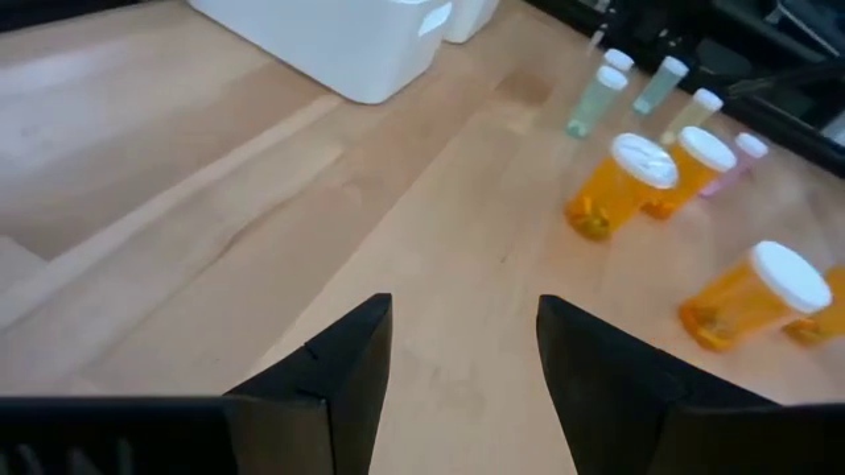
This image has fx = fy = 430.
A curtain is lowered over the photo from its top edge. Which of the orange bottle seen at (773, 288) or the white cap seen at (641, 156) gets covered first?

the white cap

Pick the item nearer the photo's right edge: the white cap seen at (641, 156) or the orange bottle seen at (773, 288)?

the orange bottle

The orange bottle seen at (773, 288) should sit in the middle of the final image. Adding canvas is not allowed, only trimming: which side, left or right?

left

